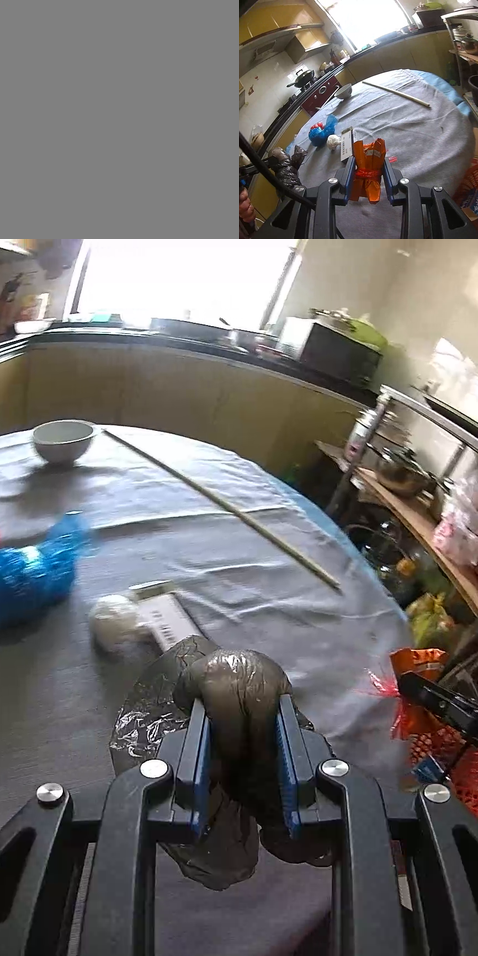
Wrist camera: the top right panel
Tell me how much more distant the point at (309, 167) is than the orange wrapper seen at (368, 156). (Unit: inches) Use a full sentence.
The depth gap between the orange wrapper seen at (368, 156) and the farther point at (309, 167) is 9.7 inches.
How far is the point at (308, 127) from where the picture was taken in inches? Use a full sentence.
The estimated depth of the point at (308, 127) from the camera is 26.8 inches.
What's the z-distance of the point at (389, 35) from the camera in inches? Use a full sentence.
Seen from the camera, the point at (389, 35) lies at a depth of 42.9 inches.
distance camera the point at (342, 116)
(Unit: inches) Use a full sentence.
Relative to the camera, the point at (342, 116) sits at a depth of 19.4 inches.
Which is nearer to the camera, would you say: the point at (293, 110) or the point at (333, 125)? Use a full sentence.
When the point at (293, 110) and the point at (333, 125) are compared by distance to the camera, the closer is the point at (333, 125).
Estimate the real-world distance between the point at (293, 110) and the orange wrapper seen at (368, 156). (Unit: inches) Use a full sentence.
Taking depth into account, the point at (293, 110) and the orange wrapper seen at (368, 156) are 31.5 inches apart.
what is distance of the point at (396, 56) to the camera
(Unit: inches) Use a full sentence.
From where the picture was taken, the point at (396, 56) is about 45.4 inches away.
